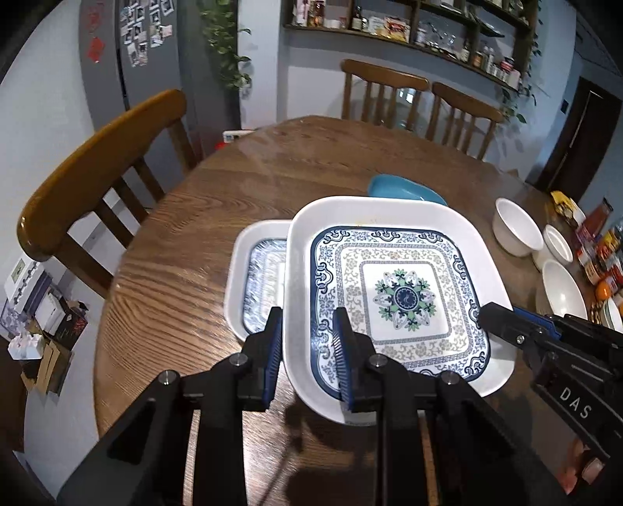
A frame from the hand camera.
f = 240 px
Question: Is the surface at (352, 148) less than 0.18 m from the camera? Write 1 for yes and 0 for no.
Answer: 0

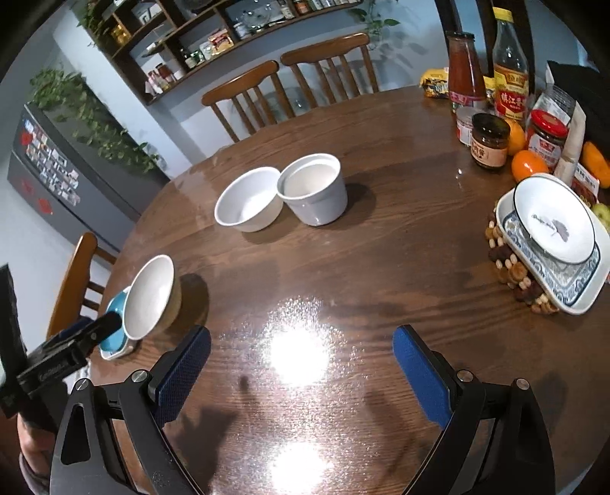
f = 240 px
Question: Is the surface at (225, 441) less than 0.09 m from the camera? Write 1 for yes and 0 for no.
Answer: 0

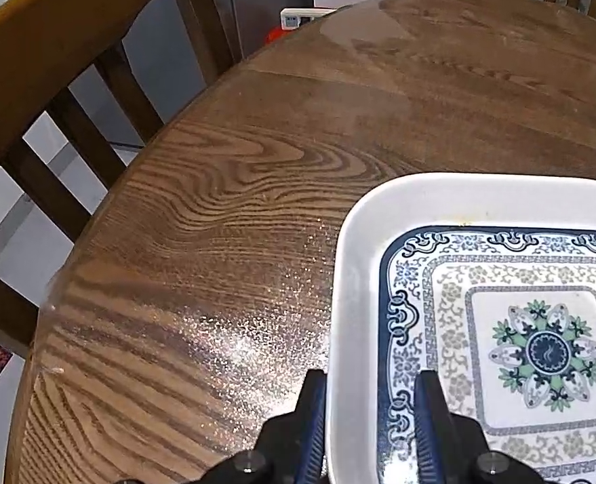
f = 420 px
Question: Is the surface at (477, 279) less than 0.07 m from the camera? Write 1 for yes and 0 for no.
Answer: 0

